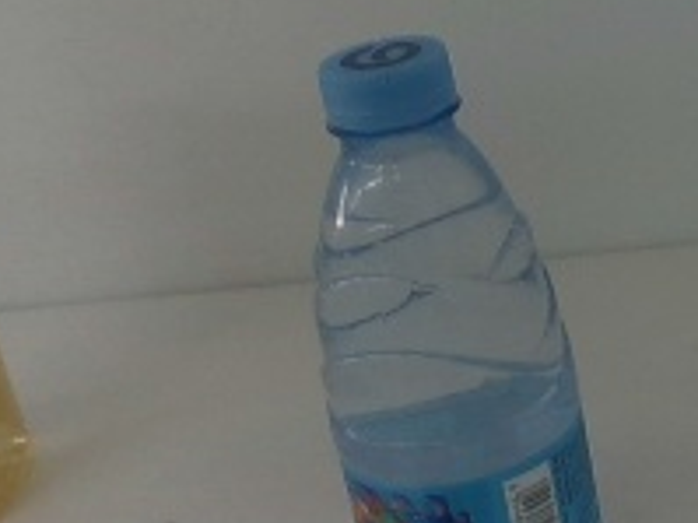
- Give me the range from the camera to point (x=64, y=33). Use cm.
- Point (x=64, y=33) sits about 67.6 centimetres away.
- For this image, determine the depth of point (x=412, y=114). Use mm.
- That's 363 millimetres.
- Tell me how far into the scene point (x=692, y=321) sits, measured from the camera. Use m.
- Close to 0.569 metres.
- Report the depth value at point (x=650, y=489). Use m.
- It's 0.478 metres away.
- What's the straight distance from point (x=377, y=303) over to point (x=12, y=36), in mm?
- 346 millimetres or so.
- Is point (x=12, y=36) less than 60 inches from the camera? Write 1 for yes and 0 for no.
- 1
